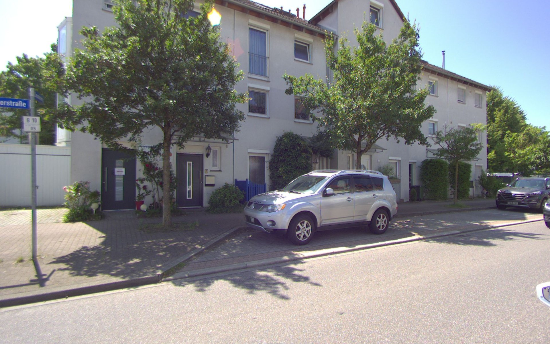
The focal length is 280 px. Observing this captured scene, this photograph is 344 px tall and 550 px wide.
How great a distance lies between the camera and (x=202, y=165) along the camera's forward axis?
11283 mm

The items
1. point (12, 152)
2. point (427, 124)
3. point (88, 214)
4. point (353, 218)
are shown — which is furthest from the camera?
point (427, 124)

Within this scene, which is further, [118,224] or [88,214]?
[88,214]

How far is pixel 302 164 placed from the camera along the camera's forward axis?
38.7 ft

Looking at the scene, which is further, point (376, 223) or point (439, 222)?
point (439, 222)

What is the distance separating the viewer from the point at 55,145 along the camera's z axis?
38.6 feet

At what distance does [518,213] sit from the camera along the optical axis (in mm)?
11893

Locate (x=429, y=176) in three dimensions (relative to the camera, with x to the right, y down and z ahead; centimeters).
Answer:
(933, 14, 1730)

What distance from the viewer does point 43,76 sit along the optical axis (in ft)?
17.9

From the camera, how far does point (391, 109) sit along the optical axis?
8.97 metres

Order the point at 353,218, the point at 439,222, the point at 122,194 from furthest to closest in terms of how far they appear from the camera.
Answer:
the point at 122,194 → the point at 439,222 → the point at 353,218

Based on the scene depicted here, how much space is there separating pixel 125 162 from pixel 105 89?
4.17 metres

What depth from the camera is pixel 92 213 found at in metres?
8.34

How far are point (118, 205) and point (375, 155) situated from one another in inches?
494

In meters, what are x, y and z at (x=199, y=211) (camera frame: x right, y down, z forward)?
(-2.79, 1.30, 10.10)

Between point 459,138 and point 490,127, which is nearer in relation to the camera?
point 459,138

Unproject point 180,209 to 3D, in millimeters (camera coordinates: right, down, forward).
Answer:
(-3338, 1183, 9694)

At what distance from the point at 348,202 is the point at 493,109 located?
41.5m

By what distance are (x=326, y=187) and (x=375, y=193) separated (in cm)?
179

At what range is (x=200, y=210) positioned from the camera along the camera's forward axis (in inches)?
399

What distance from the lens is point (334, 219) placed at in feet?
22.9

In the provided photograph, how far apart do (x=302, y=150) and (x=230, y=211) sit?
417 centimetres

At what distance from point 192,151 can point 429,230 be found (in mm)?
8706
